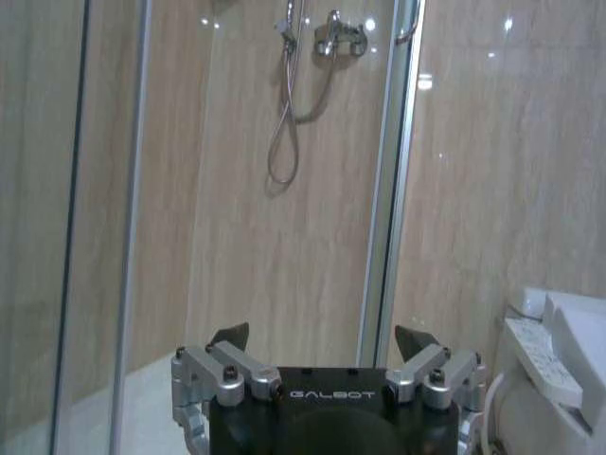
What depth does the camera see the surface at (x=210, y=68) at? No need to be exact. approximately 135 cm
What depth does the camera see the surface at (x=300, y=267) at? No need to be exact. approximately 123 cm
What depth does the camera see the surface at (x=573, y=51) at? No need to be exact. approximately 102 cm
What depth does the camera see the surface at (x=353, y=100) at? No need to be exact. approximately 120 cm
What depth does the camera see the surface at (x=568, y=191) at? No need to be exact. approximately 102 cm
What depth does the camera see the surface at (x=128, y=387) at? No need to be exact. approximately 107 cm
